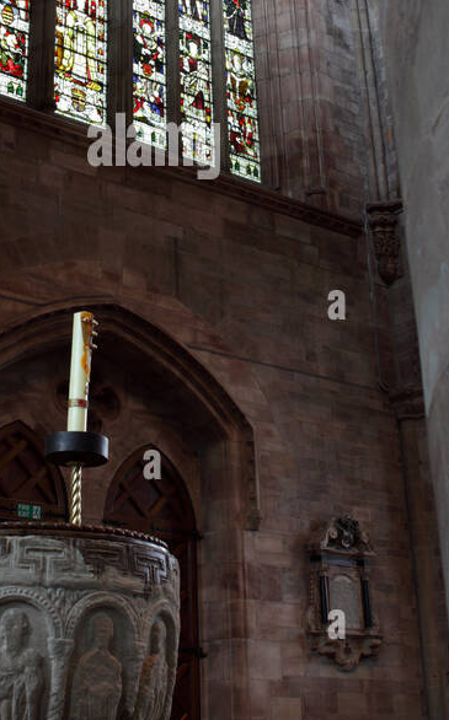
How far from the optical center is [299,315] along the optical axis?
41.0 feet

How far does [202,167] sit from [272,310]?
162 centimetres

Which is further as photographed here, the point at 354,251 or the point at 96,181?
the point at 354,251

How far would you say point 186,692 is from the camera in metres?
11.0

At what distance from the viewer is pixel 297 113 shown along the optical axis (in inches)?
531

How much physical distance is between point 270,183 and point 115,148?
8.67 ft

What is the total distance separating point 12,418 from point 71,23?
13.4ft

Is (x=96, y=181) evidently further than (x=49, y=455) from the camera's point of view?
Yes

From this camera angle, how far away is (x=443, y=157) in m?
1.59

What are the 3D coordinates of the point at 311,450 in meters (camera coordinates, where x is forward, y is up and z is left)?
(12.11, -0.87, -0.86)

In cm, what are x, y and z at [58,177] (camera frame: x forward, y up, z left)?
(1054, 164, 149)

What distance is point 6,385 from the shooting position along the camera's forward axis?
10171 millimetres

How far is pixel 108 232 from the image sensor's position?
10796 mm

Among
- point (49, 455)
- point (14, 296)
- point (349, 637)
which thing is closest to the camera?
point (49, 455)

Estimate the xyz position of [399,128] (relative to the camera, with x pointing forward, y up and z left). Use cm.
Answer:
(185, 36, -27)

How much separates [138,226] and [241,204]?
1.48 m

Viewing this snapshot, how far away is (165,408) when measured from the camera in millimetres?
11511

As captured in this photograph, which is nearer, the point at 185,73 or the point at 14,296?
the point at 14,296

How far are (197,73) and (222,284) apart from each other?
8.86 ft

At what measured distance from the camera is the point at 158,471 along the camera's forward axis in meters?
10.8

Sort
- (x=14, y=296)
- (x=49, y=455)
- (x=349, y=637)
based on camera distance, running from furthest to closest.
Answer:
(x=349, y=637)
(x=14, y=296)
(x=49, y=455)

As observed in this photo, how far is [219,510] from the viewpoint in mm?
11428

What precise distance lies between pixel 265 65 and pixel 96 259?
4.38 m
